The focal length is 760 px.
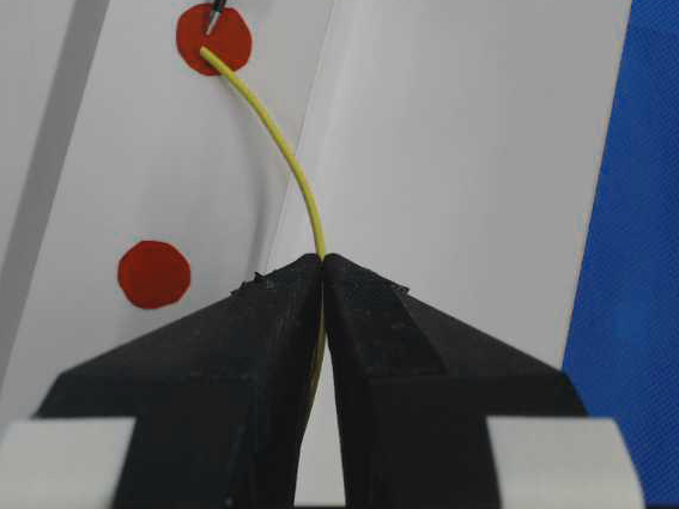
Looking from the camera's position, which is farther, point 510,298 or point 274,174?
point 510,298

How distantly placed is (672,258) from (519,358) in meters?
0.158

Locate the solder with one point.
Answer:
(293,168)

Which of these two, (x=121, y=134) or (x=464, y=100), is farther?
(x=464, y=100)

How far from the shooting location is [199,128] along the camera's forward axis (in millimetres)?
180

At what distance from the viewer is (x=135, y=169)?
17.8cm

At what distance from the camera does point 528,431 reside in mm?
69

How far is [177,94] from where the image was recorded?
17.9cm

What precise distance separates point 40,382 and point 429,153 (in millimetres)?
116

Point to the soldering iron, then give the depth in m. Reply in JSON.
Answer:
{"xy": [219, 8], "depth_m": 0.177}

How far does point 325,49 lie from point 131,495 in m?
0.161

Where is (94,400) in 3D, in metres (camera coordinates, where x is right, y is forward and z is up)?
(-0.023, 0.072, -0.014)

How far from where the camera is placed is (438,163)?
21.0cm

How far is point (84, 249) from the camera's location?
17.6 centimetres

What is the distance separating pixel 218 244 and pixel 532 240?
8.9 cm

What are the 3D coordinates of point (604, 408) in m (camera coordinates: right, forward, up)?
(0.075, 0.218, -0.044)

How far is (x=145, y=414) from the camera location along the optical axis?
70mm

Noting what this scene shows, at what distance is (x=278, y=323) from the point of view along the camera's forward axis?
101mm

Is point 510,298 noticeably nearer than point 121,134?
No
